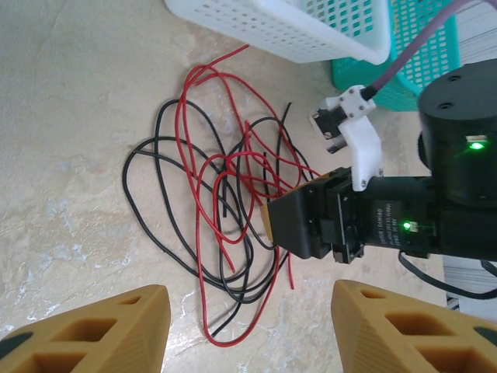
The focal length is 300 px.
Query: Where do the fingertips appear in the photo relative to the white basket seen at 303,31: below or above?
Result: below
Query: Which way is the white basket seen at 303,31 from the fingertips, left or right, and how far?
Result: right by 4.5 cm
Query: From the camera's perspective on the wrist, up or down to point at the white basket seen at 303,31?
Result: up
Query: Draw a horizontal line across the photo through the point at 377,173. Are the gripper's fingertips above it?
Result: no
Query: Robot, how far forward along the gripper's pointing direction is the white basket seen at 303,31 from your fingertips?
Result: 20.9 cm
